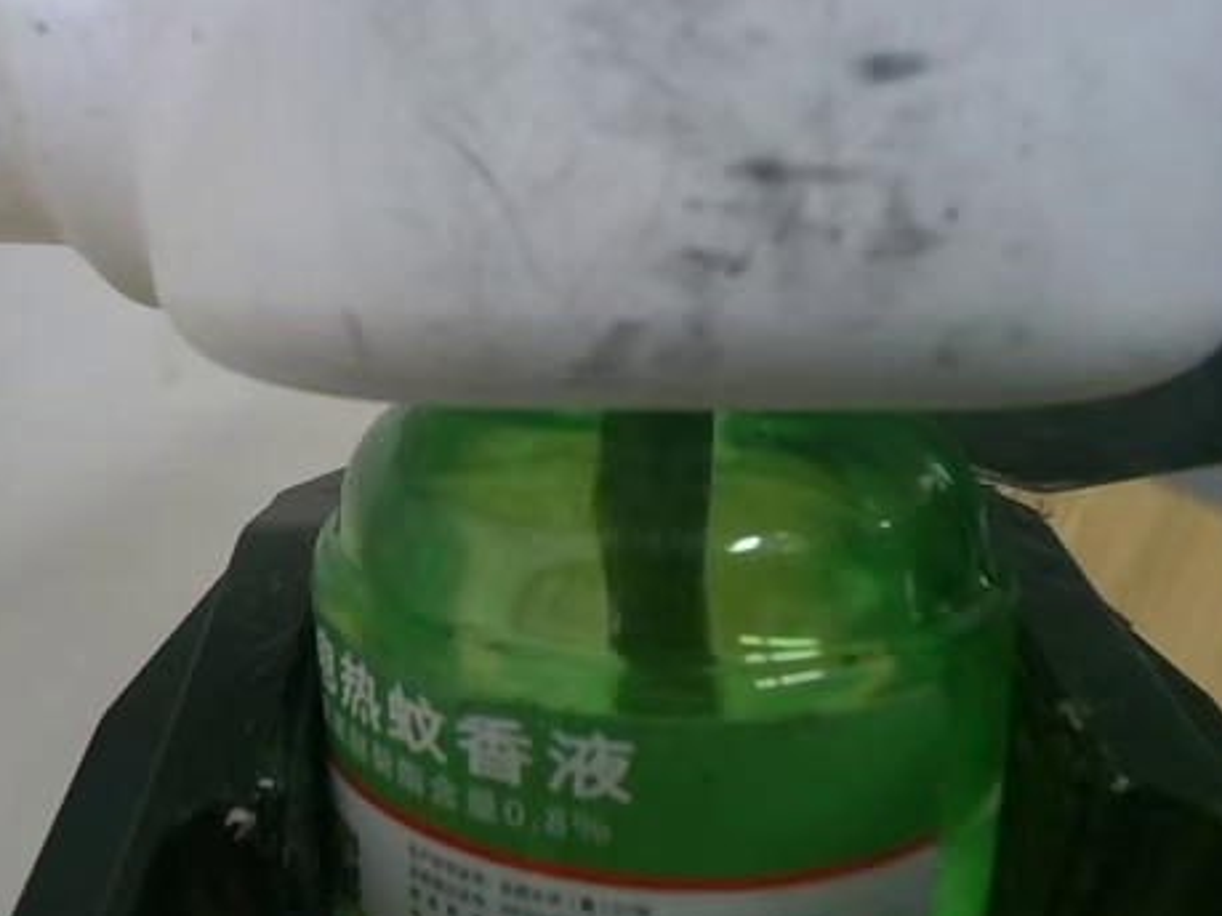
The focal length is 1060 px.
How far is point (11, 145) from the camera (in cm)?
5.5
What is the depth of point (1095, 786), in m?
0.058
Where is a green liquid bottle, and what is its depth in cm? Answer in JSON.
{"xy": [571, 877], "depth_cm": 5.5}
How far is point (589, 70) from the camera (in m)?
0.046
